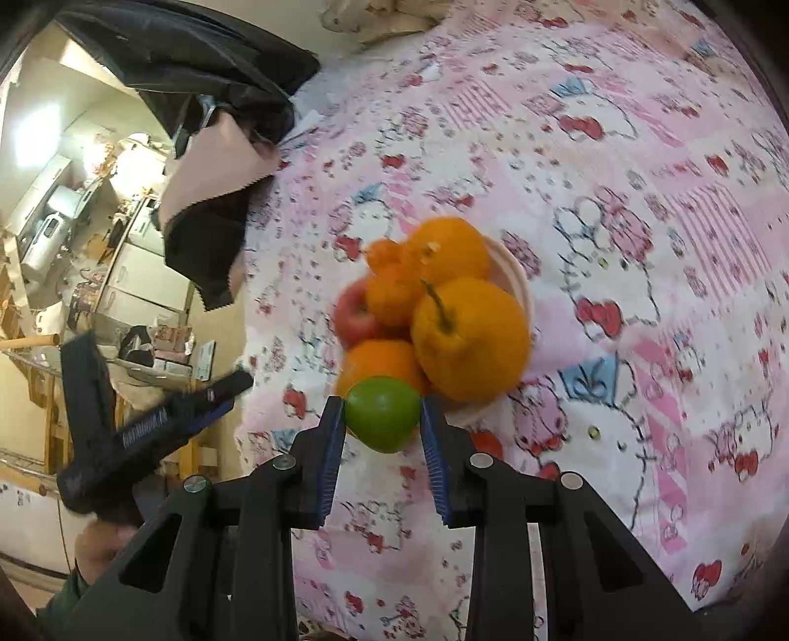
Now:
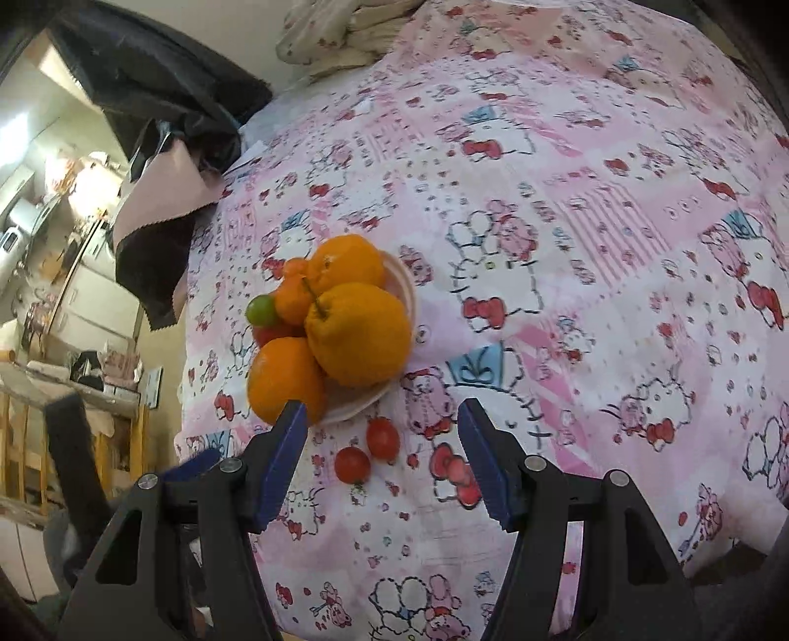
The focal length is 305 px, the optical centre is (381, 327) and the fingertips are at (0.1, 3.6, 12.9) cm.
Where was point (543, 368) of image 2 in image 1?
[655, 386]
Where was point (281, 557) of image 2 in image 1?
[355, 568]
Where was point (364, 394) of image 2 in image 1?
[470, 405]
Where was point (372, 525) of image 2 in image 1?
[464, 543]
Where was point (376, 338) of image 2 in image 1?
[500, 351]
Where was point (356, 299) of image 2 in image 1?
[481, 307]
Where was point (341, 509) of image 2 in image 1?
[430, 525]
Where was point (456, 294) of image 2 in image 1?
[568, 293]
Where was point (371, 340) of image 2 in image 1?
[495, 354]
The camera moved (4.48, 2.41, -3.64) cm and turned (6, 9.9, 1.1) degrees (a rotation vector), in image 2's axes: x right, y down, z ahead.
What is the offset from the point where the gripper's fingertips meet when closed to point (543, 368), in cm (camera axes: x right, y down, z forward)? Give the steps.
Same point in image 1: (655, 386)
Lens distortion: too large to triangulate
Estimated depth ≈ 21.1 cm
Right of the camera ≈ 12.6 cm
Down from the camera ≈ 3.2 cm
Offset = (right, down, depth) - fingertips = (12.6, 3.2, 21.1) - (0.1, 3.6, 12.9) = (12.5, -0.4, 8.2) cm
If I closed now, would that point be between the fingertips? no
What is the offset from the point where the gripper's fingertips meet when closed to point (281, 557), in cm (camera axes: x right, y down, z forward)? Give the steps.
Same point in image 1: (355, 568)
Lens distortion: noticeable, but triangulation still works here
Corrected for the turn = (355, 568) rotated by (-6, -9.9, -1.1) degrees = (301, 635)
Shift in y = 635 - 557 = 78 px
Pixels from centre = 635 - 327 = 308 px
Depth = (focal length × move down - pixels from centre × move ahead) / shift = (305 × 2.41 - 308 × (-3.64)) / 78 = (735.05 - (-1121.12)) / 78 = 1856.17 / 78 = 23.8 cm
Right of the camera ≈ -10.5 cm
Down from the camera ≈ 24.1 cm
Offset = (right, down, depth) - fingertips = (-10.5, 24.1, 23.8) - (0.1, 3.6, 12.9) = (-10.6, 20.5, 10.9) cm
If I closed now, would that point be between the fingertips? no
